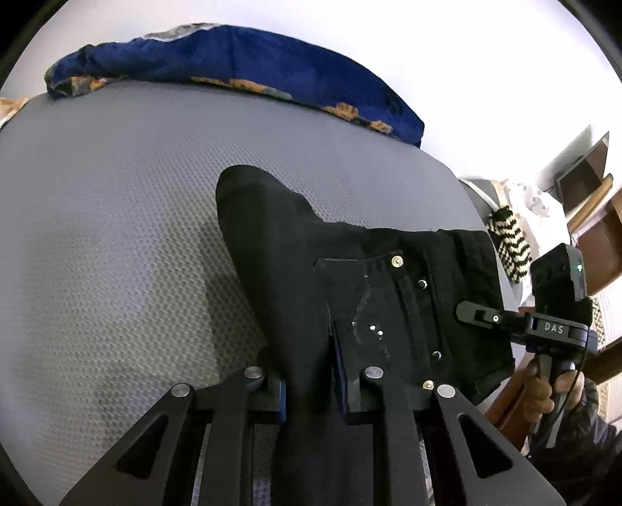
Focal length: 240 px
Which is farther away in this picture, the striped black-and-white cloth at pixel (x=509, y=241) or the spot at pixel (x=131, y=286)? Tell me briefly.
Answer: The striped black-and-white cloth at pixel (x=509, y=241), by depth.
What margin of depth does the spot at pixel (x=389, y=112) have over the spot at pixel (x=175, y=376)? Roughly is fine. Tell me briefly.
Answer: It's 29 cm farther away.
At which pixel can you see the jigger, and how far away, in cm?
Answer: I can't spot any jigger.
